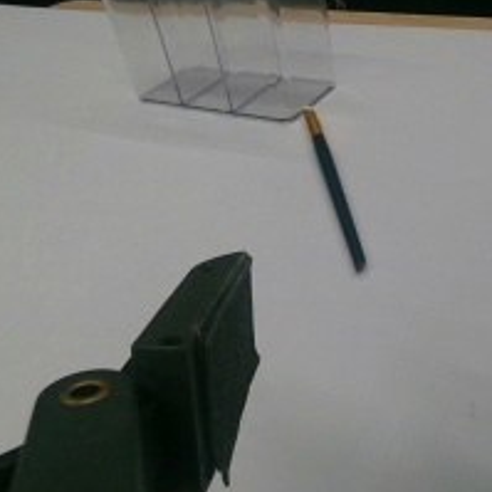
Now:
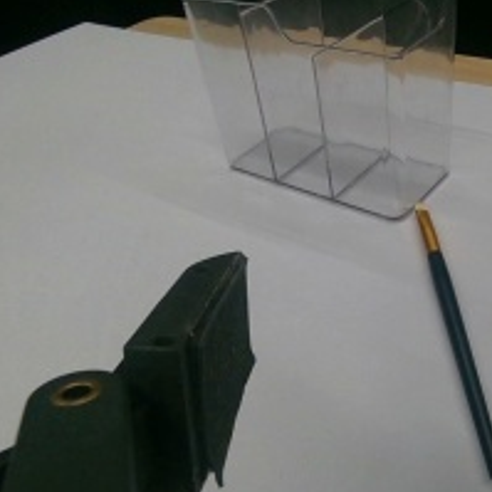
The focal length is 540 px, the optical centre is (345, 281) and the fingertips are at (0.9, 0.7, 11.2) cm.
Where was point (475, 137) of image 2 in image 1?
[356, 61]
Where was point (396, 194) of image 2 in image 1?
[287, 103]
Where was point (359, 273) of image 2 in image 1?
[255, 161]
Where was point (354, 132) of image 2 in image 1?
[249, 65]
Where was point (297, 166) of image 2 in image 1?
[201, 93]
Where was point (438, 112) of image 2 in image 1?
[320, 46]
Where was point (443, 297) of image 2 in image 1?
[326, 170]
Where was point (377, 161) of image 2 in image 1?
[269, 85]
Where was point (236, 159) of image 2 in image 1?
[145, 93]
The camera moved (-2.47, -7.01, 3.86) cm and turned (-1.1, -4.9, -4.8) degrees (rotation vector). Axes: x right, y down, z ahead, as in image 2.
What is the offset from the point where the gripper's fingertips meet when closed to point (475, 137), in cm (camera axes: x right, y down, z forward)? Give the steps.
Match in image 1: (356, 61)
Lens distortion: small
Corrected for the turn = (356, 61) rotated by (1.1, 4.9, 4.8) degrees = (422, 51)
Shift in y = 51 - 137 = -86 px
Pixels from centre = 51 - 281 = -230 px
Depth = (focal length * move down - pixels from centre * move ahead) / shift = (540 * (-7.01) - (-230) * 3.86) / (-86) = (-3785.4 - (-887.8)) / (-86) = -2897.6 / (-86) = 33.7 cm
Right of the camera = (x - centre x) * depth / focal length = (475 - 345) * 33.7 / 540 = 8.1 cm
Down from the camera = (y - centre y) * depth / focal length = (137 - 281) * 33.7 / 540 = -9.0 cm
Offset = (right, down, depth) - fingertips = (8.1, -9.0, 33.7) - (0.9, 0.7, 11.2) = (7.2, -9.7, 22.5) cm
Would the fingertips close on that exact spot? no
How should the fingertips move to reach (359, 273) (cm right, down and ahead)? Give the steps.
Match in image 1: (255, 161)
Lens distortion: small
Corrected for the turn = (255, 161) rotated by (1.1, 4.9, 4.8) degrees = (312, 146)
Shift in y = 146 - 273 = -127 px
Pixels from centre = 146 - 281 = -135 px
Depth = (focal length * move down - pixels from centre * move ahead) / shift = (540 * (-7.01) - (-135) * 3.86) / (-127) = (-3785.4 - (-521.1)) / (-127) = -3264.3 / (-127) = 25.7 cm
Right of the camera = (x - centre x) * depth / focal length = (359 - 345) * 25.7 / 540 = 0.7 cm
Down from the camera = (y - centre y) * depth / focal length = (273 - 281) * 25.7 / 540 = -0.4 cm
Offset = (right, down, depth) - fingertips = (0.7, -0.4, 25.7) - (0.9, 0.7, 11.2) = (-0.2, -1.1, 14.5) cm
Would the fingertips close on that exact spot? no
